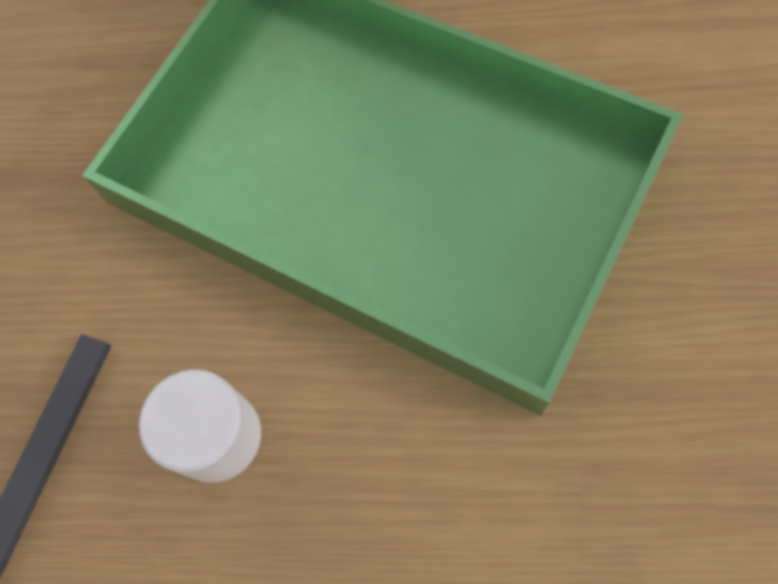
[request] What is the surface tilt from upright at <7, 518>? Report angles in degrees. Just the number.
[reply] 90
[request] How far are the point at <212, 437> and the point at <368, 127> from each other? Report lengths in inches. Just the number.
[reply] 6.3
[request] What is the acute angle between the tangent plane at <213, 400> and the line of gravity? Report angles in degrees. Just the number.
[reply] 90
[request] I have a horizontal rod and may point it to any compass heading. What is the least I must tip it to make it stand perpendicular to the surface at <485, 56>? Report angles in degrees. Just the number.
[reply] 0
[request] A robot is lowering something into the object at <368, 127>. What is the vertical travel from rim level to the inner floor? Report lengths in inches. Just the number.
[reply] 0.9
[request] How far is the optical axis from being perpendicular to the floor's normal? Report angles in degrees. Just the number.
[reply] 69
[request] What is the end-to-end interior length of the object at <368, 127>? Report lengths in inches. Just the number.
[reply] 8.2
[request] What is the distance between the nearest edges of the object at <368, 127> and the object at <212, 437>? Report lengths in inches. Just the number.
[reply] 1.9
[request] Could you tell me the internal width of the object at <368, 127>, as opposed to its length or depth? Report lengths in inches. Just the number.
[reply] 5.1
